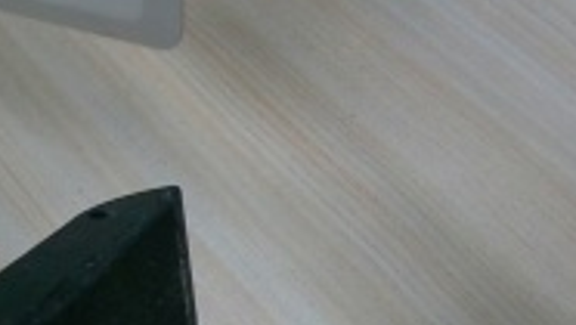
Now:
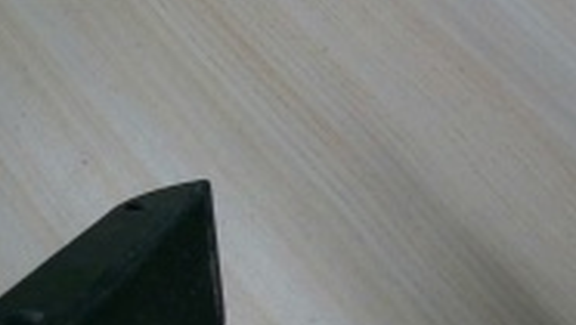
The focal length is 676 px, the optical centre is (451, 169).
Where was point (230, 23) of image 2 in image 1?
[266, 97]
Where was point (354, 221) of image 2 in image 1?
[388, 270]
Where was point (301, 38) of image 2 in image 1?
[331, 107]
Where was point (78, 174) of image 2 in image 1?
hidden
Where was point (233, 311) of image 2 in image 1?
out of view
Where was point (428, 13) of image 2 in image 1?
[445, 78]
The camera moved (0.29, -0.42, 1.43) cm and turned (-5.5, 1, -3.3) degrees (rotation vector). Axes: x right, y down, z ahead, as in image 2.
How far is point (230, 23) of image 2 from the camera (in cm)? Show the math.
Same point in image 1: (266, 97)
Lens distortion: small
Corrected for the turn = (266, 97) rotated by (5.5, -1, 3.3) degrees = (257, 19)
Disparity in x = 257 - 230 = 27 px
Pixels from centre = 257 - 451 = -194 px
Depth = (focal length · move right - pixels from centre · move ahead) / disparity = (676 · 0.29 - (-194) · 1.43) / 27 = (196.04 - (-277.42)) / 27 = 473.46 / 27 = 17.5 cm
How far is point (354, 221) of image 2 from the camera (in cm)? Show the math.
Same point in image 1: (388, 270)
Lens distortion: small
Corrected for the turn = (388, 270) rotated by (5.5, -1, 3.3) degrees = (373, 200)
Disparity in y = 200 - 221 = -21 px
Pixels from centre = 200 - 169 = 31 px
Depth = (focal length · move down - pixels from centre · move ahead) / disparity = (676 · (-0.42) - 31 · 1.43) / (-21) = (-283.92 - 44.33) / (-21) = -328.25 / (-21) = 15.6 cm
